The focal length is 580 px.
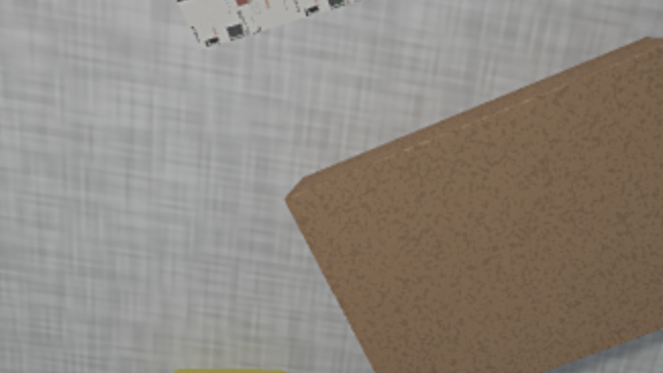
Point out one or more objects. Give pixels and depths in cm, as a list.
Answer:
- box [525,231]: 32.3 cm

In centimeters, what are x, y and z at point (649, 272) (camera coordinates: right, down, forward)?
(19.1, 5.2, 31.6)

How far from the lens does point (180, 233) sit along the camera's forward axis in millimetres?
418

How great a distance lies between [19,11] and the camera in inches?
15.53

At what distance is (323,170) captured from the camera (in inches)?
15.03

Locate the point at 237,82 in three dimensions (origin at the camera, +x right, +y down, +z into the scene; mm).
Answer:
(-55, -64, 382)

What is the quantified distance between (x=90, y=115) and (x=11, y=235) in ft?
0.343

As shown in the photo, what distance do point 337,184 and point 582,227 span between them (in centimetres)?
14.5

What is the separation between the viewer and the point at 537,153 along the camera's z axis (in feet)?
1.016

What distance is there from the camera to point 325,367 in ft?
1.408

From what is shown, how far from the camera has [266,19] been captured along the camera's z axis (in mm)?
368

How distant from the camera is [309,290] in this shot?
414 mm

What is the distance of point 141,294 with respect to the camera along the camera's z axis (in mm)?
436
